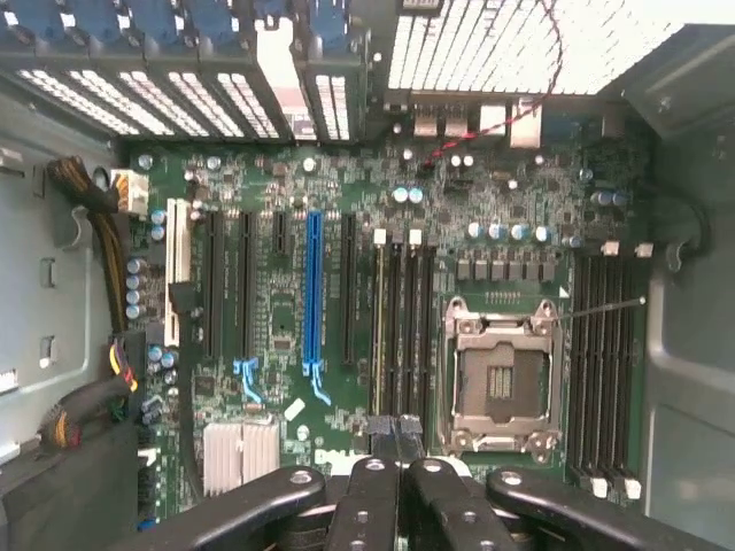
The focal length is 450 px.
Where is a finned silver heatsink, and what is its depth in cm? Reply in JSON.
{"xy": [241, 450], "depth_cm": 27.4}
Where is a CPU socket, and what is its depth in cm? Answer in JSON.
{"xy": [503, 356], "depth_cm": 27.7}
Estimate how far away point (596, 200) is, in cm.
27.5
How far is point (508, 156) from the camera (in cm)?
27.1
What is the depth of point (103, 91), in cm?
19.9
